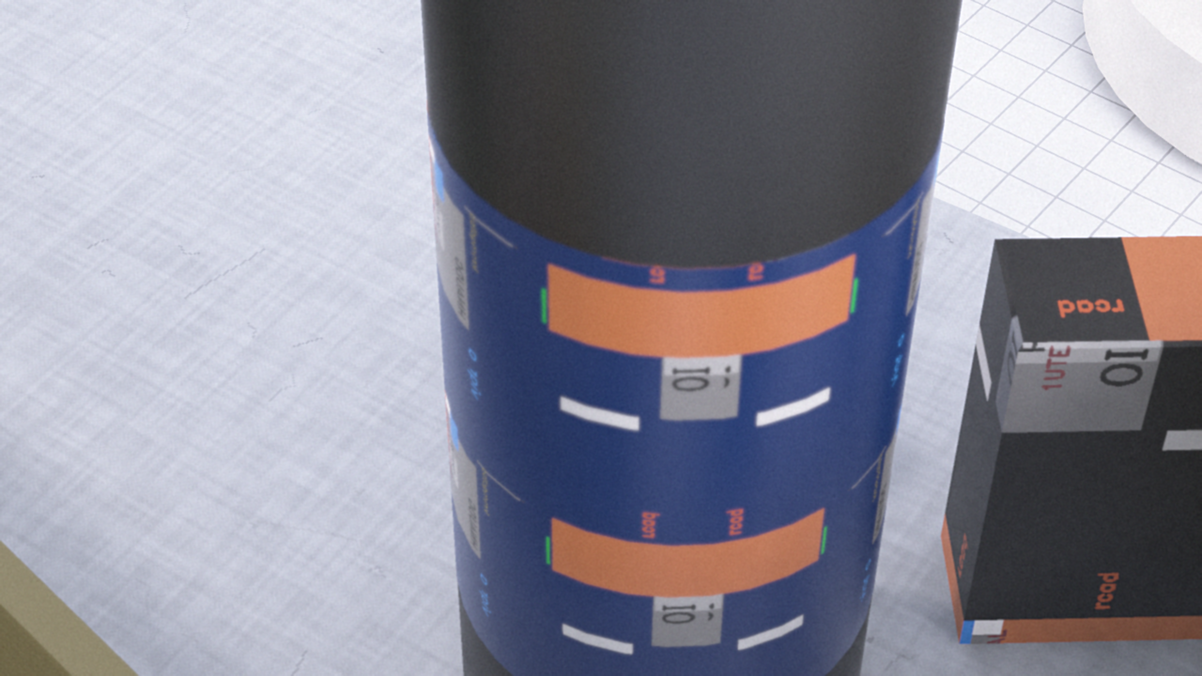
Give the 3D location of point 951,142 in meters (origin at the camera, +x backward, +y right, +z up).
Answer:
(-0.555, 0.086, 0.048)

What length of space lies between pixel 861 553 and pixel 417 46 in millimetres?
244

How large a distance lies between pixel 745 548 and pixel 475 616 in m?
0.064

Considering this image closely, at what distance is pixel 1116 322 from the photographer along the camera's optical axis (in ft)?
1.282

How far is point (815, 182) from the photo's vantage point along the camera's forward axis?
0.988 ft

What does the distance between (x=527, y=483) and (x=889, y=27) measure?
0.101 meters

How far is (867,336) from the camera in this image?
0.333m

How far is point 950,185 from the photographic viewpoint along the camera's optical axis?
54.4cm

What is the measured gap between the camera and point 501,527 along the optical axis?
367 millimetres

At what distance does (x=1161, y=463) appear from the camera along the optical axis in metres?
0.410

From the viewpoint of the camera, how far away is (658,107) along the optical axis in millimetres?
288

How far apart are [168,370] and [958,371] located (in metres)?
0.174

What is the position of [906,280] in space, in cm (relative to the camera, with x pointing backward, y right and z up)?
(-33.6, 4.5, 0.9)

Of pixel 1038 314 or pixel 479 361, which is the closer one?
pixel 479 361

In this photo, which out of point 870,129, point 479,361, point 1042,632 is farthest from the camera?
point 1042,632

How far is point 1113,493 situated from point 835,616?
6.6cm

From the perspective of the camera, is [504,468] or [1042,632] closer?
[504,468]

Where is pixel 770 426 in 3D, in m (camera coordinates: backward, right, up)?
(-0.334, 0.025, -0.013)

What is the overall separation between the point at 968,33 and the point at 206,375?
0.218 meters

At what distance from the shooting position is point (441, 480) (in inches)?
18.80

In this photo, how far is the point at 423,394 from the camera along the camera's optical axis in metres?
0.494

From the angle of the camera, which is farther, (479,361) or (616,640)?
(616,640)

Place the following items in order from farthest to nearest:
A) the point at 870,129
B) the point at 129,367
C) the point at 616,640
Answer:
the point at 129,367, the point at 616,640, the point at 870,129
